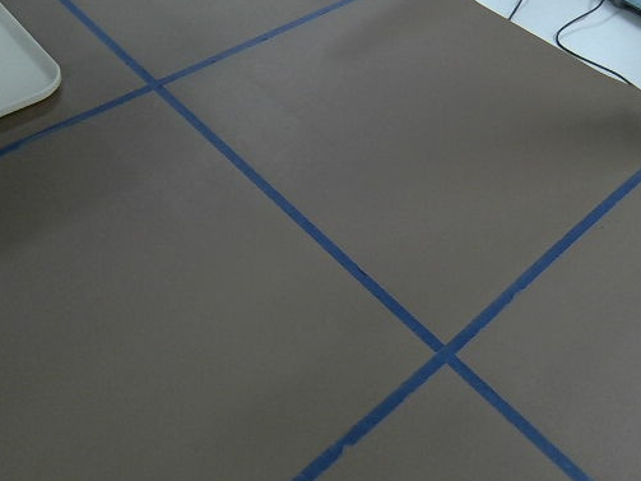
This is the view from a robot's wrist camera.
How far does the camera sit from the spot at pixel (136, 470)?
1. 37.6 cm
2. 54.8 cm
1.
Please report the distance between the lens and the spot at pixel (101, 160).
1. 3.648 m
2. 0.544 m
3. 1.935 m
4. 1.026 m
2.
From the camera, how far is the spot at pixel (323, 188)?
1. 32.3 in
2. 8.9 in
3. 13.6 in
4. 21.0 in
4.
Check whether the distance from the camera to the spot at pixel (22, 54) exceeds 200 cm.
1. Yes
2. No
2.
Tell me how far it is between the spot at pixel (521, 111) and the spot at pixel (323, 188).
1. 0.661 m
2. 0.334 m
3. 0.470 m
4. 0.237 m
4.
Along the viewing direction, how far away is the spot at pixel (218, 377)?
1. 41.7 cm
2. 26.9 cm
1.
